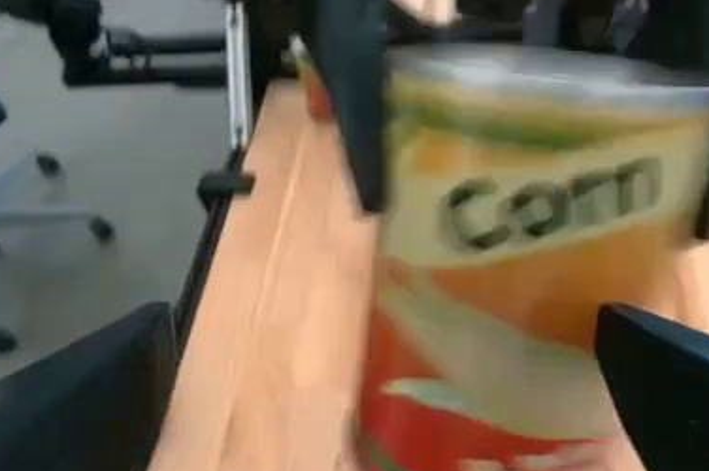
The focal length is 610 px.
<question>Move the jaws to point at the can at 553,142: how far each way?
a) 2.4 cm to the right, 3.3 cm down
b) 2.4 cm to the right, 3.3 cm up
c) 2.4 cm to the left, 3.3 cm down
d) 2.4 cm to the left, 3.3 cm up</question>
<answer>b</answer>
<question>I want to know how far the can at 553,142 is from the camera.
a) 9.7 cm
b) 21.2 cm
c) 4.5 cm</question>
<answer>a</answer>
